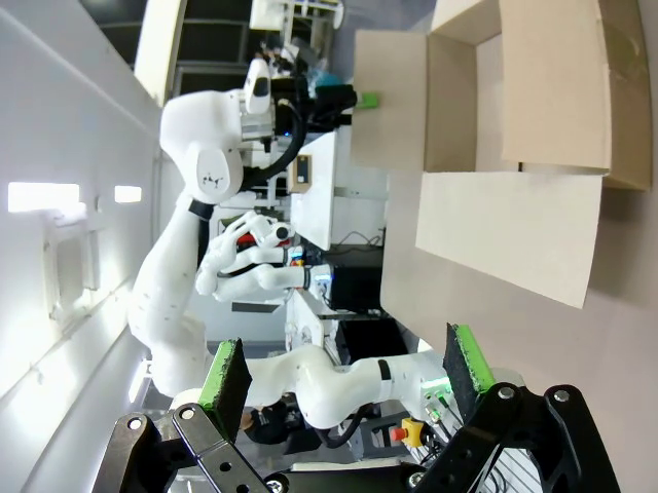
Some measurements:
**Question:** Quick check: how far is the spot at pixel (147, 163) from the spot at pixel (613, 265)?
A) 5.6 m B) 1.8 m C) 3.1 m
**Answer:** A) 5.6 m

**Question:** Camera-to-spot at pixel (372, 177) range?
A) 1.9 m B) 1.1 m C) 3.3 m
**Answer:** C) 3.3 m

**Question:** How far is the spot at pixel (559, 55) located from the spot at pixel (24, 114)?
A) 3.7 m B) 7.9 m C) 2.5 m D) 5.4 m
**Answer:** C) 2.5 m

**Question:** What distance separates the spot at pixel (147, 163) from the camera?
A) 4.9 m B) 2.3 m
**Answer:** A) 4.9 m

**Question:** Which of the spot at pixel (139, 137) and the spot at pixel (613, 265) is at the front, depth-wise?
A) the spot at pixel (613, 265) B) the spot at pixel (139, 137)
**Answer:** A) the spot at pixel (613, 265)

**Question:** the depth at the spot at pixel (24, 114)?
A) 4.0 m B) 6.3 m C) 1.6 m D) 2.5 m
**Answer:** C) 1.6 m

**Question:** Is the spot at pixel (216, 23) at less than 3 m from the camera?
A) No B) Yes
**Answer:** A) No

